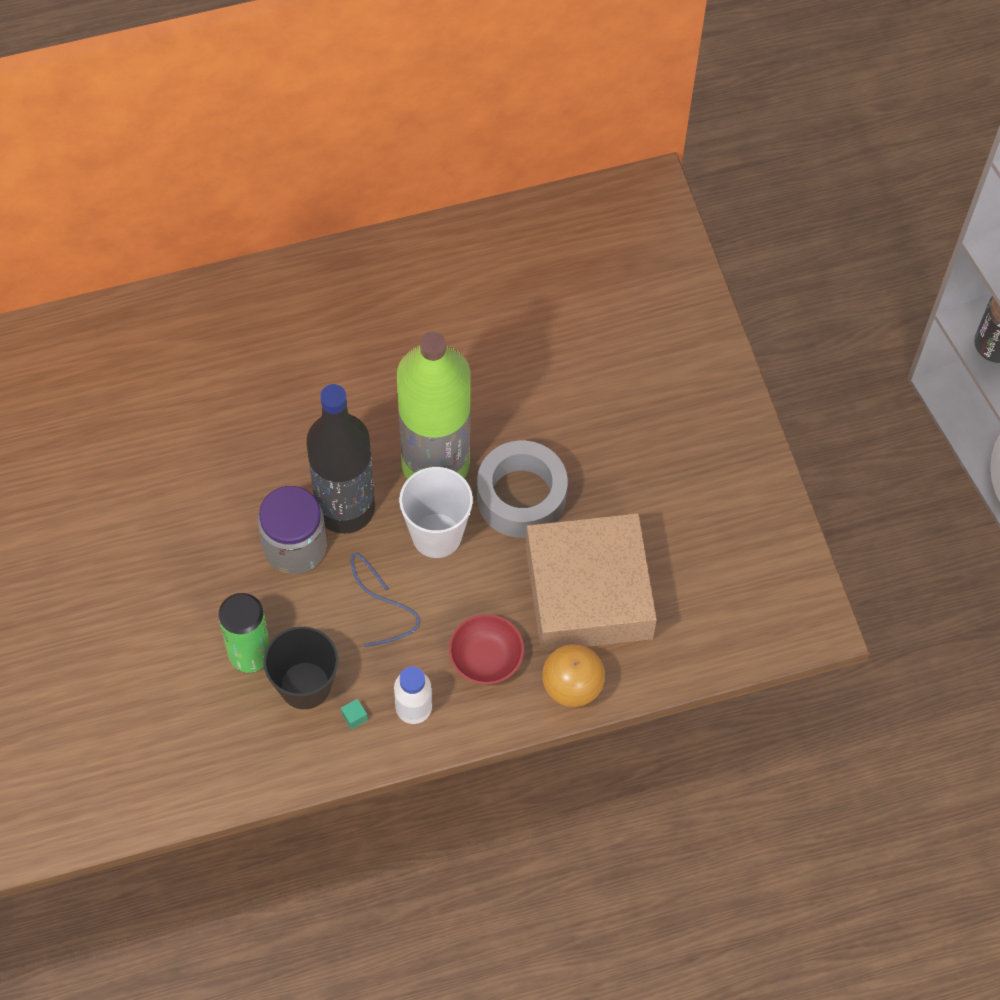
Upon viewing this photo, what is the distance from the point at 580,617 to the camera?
9.196 ft

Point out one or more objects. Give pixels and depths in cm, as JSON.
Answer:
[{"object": "box", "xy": [590, 582], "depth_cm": 282.3}, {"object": "bottle", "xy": [434, 407], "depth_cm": 273.3}]

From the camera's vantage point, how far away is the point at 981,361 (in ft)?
11.554

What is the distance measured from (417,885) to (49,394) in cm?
92.7

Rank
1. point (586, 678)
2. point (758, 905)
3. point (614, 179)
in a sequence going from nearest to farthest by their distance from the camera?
point (586, 678), point (614, 179), point (758, 905)

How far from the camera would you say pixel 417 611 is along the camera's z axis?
9.425ft

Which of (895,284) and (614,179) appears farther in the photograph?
(895,284)

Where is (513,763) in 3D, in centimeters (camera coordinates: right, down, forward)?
(2.0, 39.6, 346.7)

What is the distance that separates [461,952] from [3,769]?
85.1 cm

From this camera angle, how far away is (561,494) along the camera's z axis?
2891 mm

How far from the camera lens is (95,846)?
8.982ft

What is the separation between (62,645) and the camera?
2.846 m

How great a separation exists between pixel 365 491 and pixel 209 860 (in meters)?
0.820

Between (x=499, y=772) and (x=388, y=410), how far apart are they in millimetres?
718

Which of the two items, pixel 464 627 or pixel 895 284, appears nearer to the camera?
pixel 464 627

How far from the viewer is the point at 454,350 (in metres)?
2.746

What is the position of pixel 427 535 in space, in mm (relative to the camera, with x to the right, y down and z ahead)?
(-88, 43, 2817)

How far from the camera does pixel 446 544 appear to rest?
285.6cm
